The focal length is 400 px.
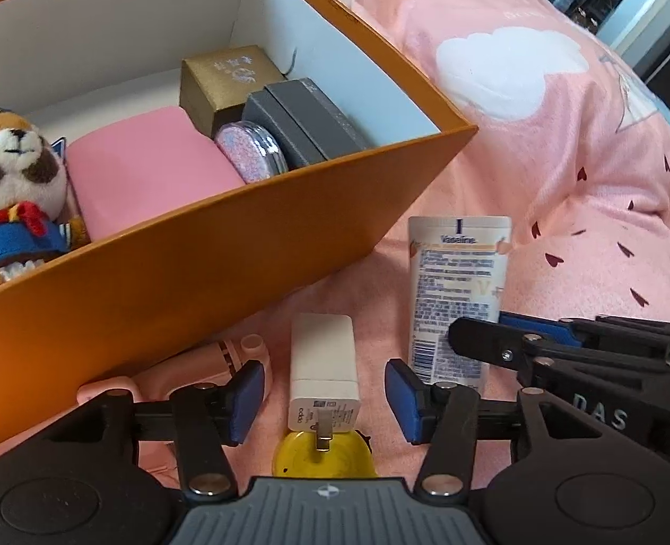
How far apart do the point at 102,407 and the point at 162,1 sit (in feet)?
0.873

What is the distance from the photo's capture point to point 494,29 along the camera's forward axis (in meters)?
0.303

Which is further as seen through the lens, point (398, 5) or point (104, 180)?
point (398, 5)

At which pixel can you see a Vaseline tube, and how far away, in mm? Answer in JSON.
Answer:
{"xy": [453, 282], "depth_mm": 190}

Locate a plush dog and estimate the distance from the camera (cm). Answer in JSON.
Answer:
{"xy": [2, 175], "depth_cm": 11.4}

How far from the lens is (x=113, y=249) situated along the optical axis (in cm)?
8.4

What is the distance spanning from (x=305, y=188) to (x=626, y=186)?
29.6cm

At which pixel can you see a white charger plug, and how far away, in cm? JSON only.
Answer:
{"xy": [324, 356], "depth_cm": 17.8}

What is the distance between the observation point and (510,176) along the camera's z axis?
288 mm

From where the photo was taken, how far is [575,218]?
0.263 m

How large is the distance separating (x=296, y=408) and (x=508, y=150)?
0.805 feet

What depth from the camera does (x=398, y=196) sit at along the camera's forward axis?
17.7 centimetres

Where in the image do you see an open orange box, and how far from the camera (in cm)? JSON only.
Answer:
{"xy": [219, 250], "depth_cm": 12.1}

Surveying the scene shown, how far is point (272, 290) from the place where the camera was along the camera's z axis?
190 millimetres

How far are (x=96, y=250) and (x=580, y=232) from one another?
0.274m

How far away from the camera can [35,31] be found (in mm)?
164

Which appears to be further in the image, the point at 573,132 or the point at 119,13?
the point at 573,132

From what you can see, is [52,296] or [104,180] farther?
[104,180]

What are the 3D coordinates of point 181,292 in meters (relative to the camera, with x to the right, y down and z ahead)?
(-0.052, 0.007, 0.129)

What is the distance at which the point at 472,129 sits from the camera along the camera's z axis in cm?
15.9

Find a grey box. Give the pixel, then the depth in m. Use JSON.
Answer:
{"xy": [310, 122], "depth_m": 0.185}

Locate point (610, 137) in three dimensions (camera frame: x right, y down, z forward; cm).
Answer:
(21.8, -10.8, 24.9)

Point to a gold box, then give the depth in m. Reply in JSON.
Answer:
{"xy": [225, 80], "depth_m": 0.226}
